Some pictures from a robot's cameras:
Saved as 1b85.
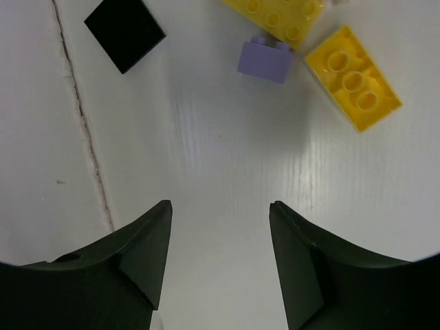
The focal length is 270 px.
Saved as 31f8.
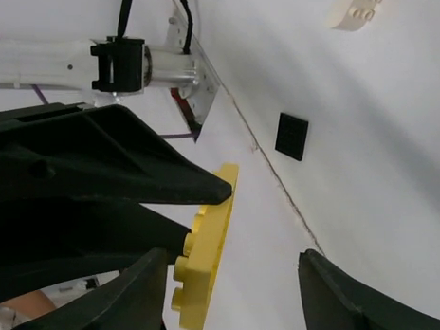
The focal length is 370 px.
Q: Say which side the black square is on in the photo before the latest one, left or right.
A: left
